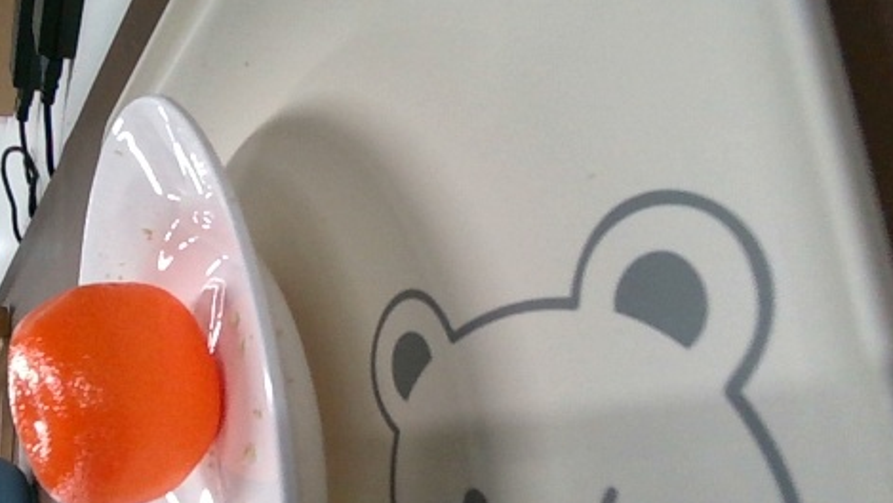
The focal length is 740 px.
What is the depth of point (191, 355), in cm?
23.9
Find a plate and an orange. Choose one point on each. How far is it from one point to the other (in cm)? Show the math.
Plate: at (164, 221), depth ≈ 25.9 cm
Orange: at (113, 366), depth ≈ 22.5 cm
Offset across the image ≈ 4.8 cm
Depth offset = 25.9 - 22.5 = 3.4 cm
Total distance = √(offset across the image² + depth offset²) = √(4.8² + 3.4²) = 5.9 cm
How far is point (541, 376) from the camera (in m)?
0.14
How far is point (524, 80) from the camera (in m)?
0.14
